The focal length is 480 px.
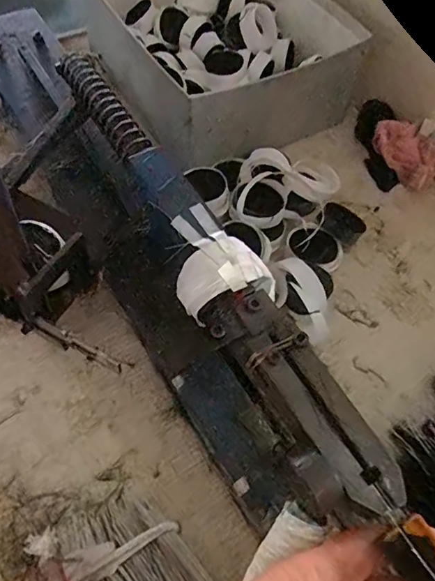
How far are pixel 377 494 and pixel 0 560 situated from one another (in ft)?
0.927

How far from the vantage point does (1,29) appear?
614 mm

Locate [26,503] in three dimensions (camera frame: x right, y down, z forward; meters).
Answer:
(-0.151, 0.169, 0.378)

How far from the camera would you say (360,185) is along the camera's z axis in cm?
59.7

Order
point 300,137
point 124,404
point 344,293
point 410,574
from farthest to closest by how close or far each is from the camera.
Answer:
point 300,137 > point 344,293 > point 124,404 > point 410,574

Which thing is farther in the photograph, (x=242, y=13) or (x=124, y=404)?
(x=242, y=13)

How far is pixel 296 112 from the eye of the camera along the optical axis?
0.559m

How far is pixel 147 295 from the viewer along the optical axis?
0.452m

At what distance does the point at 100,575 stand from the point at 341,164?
510 millimetres

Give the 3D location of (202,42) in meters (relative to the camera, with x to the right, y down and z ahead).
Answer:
(-0.020, -0.329, 0.621)

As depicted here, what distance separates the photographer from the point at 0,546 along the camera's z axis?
14.24 inches

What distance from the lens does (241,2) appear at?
0.633 meters

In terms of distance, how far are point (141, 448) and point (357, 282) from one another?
0.912 ft

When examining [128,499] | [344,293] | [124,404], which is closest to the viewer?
[128,499]

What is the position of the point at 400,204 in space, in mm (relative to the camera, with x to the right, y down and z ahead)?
(220, -104, 580)

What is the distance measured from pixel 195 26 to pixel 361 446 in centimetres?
57.3

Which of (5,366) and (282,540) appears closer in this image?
(282,540)

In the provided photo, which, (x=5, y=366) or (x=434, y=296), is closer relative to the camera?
(x=5, y=366)

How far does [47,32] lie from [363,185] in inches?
18.72

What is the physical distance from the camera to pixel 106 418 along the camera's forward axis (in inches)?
16.42

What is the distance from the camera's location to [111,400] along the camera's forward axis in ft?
1.390

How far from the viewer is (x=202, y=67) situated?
601mm

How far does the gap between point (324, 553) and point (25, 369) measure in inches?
11.69
